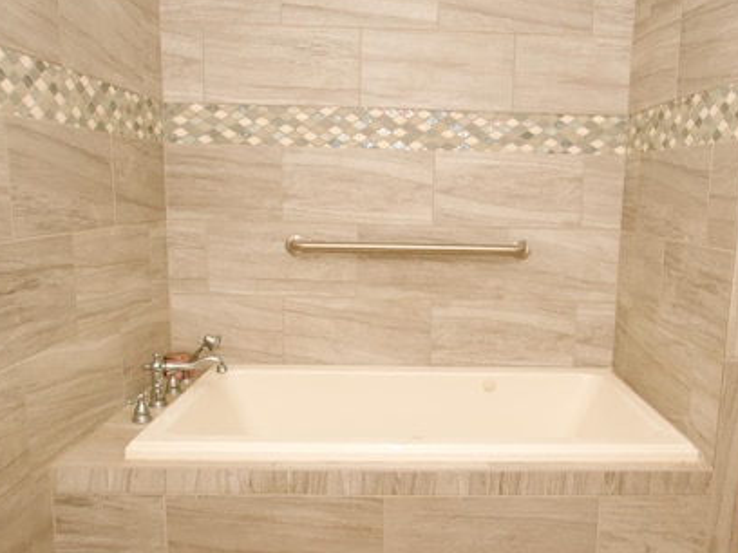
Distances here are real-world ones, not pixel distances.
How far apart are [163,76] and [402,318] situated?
4.26 ft

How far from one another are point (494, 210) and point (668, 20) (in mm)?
896

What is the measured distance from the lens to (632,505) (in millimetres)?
1599

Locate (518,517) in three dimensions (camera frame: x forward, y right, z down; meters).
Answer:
(1.62, 0.42, 0.68)

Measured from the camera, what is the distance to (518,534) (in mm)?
1627

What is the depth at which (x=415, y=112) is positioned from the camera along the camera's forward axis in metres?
2.28

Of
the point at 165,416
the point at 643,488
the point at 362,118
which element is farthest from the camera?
the point at 362,118

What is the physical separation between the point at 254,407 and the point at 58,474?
2.51 ft

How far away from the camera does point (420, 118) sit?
228 cm

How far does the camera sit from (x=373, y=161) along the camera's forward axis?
2322 mm

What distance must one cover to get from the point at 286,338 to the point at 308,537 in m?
0.93

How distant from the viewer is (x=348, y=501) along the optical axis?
1656 mm

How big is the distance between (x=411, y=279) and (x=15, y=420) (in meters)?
1.36

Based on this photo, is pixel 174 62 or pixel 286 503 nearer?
pixel 286 503

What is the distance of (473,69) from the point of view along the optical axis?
224 cm

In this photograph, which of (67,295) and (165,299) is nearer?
(67,295)

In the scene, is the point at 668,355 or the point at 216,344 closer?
the point at 668,355

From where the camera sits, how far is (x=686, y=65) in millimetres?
1758

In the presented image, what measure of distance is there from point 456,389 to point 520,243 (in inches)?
25.2

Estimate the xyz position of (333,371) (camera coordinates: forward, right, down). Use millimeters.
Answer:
(2394, -132, 379)

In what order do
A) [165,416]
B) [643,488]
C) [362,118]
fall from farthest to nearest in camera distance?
1. [362,118]
2. [165,416]
3. [643,488]

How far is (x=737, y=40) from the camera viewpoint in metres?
1.48

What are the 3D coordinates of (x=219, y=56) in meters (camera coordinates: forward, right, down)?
(2.31, -0.55, -0.83)
